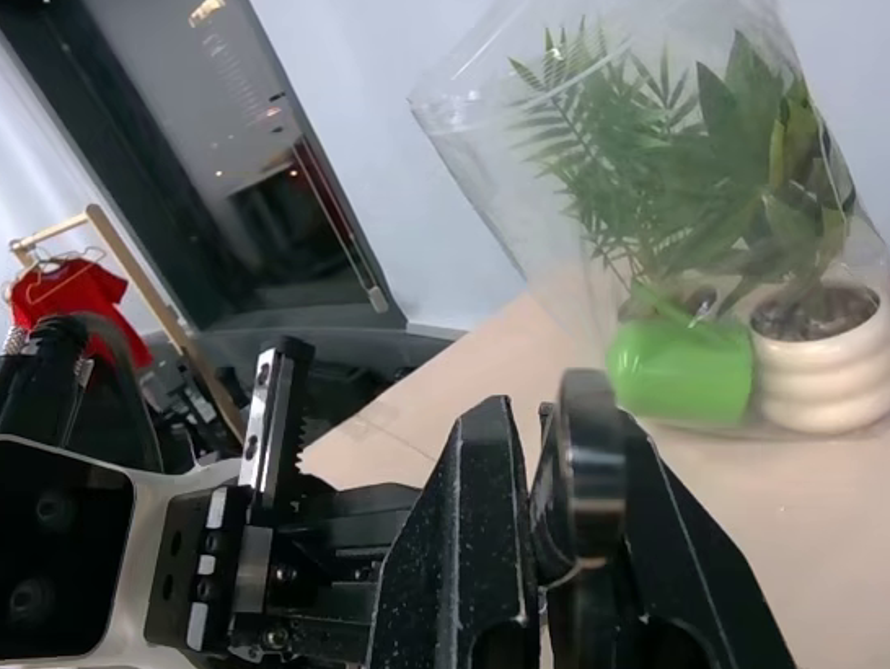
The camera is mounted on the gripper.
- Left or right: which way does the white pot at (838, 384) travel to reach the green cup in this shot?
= left
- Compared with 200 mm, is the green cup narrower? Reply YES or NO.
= YES
